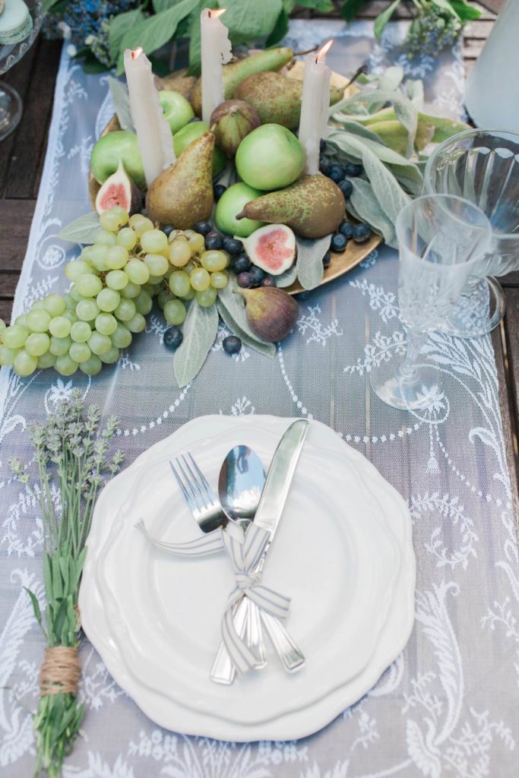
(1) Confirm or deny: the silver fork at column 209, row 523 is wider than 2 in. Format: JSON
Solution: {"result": false}
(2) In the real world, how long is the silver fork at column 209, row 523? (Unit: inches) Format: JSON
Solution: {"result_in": 7.5}
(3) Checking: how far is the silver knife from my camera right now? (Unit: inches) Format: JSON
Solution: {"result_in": 31.8}
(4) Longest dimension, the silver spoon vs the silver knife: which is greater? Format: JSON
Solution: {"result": "silver knife"}
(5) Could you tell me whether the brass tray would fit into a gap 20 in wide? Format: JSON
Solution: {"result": true}
